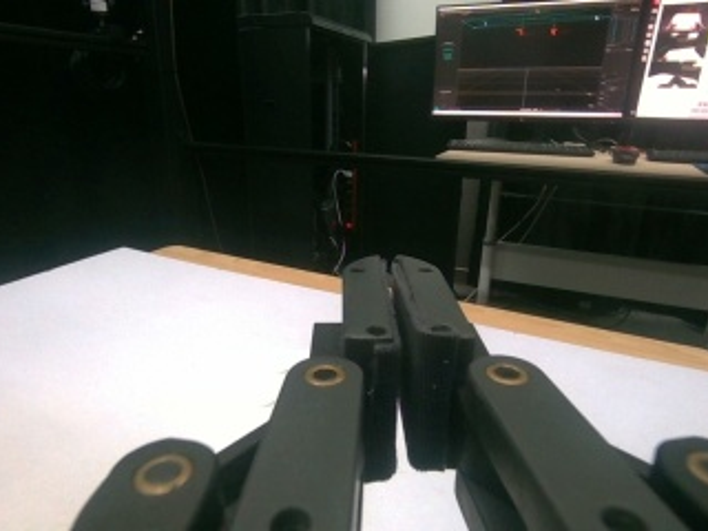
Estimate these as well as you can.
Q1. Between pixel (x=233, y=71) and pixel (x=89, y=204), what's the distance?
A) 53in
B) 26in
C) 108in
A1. B

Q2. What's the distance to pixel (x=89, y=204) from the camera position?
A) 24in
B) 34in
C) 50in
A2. C

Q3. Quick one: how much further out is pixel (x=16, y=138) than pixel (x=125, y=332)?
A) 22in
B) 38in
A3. A

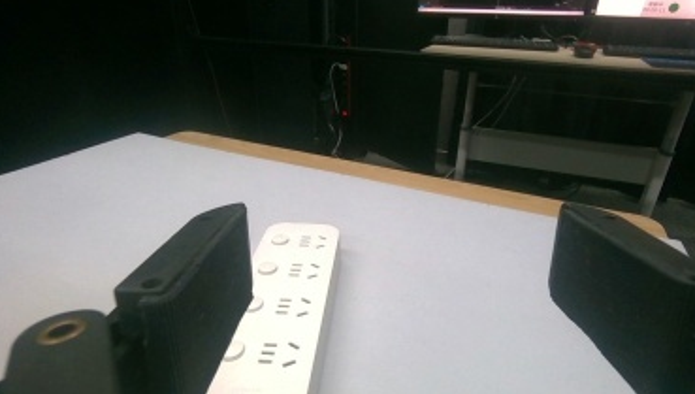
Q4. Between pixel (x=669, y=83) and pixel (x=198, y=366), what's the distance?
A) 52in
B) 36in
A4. A

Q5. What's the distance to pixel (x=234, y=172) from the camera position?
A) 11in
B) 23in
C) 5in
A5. B

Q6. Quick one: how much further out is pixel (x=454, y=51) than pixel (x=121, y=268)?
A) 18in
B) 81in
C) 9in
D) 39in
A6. D

